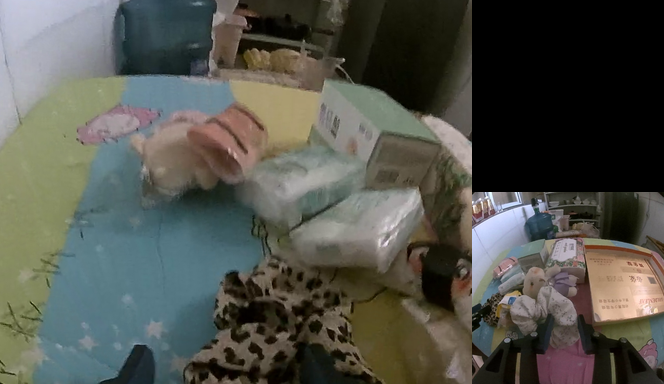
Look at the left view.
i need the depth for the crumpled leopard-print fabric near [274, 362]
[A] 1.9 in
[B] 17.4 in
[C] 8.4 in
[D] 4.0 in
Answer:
[D] 4.0 in
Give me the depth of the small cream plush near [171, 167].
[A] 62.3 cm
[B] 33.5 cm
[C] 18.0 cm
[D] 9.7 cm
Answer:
[C] 18.0 cm
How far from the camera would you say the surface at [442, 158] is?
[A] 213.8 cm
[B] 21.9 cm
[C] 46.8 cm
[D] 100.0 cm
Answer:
[B] 21.9 cm
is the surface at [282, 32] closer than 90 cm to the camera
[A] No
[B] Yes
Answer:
[A] No
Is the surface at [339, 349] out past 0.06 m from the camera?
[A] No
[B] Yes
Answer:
[B] Yes
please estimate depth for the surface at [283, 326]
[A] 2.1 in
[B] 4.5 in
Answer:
[B] 4.5 in
